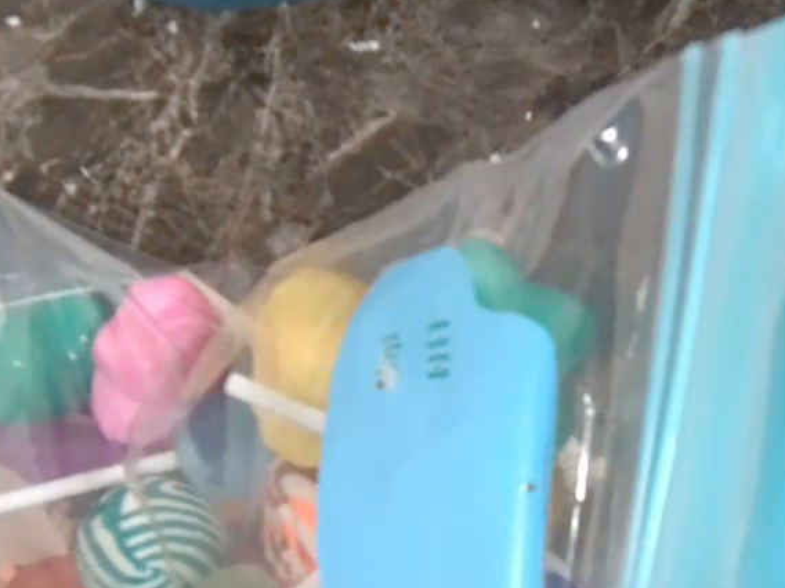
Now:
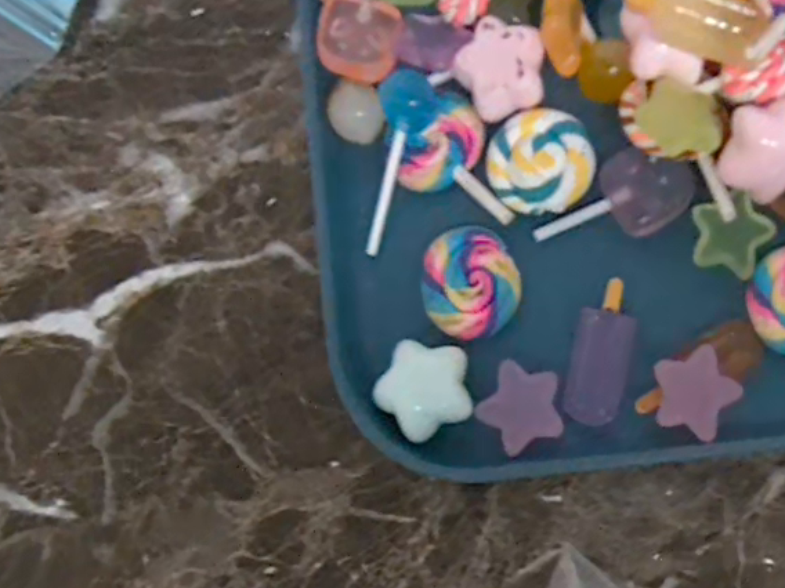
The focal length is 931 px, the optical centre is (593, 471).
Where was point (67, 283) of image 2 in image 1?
out of view
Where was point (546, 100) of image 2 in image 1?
out of view
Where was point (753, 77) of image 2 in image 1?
out of view
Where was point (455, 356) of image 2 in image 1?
out of view
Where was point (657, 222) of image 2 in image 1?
out of view
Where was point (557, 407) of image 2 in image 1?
out of view
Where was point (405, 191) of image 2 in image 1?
out of view
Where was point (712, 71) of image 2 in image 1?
out of view
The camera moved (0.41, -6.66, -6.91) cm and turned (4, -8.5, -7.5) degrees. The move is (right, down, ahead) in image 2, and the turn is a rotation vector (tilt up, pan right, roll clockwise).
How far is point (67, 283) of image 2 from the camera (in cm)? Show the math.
Match in image 1: out of view, so can't triangulate
Estimated depth ≈ 24.4 cm
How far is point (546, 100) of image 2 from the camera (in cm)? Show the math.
Match in image 1: out of view, so can't triangulate
Estimated depth ≈ 24.2 cm
